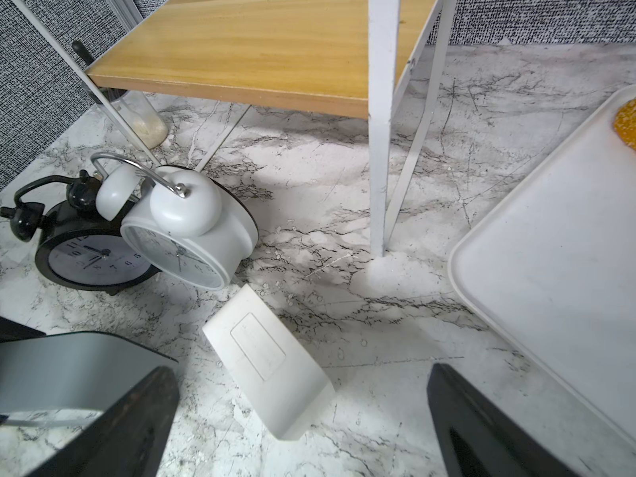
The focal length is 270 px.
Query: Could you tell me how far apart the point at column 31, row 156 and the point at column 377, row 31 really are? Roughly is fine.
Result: It comes to 82 centimetres.
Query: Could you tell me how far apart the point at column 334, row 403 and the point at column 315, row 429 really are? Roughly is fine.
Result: It comes to 2 centimetres.
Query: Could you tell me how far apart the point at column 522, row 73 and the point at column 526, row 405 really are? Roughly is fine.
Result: It comes to 37 centimetres.
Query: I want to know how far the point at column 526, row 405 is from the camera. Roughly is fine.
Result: Maybe 20 centimetres.
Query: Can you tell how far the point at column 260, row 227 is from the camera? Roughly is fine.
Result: It's about 32 centimetres away.
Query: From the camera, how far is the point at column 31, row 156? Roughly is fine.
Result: Roughly 56 centimetres from the viewpoint.
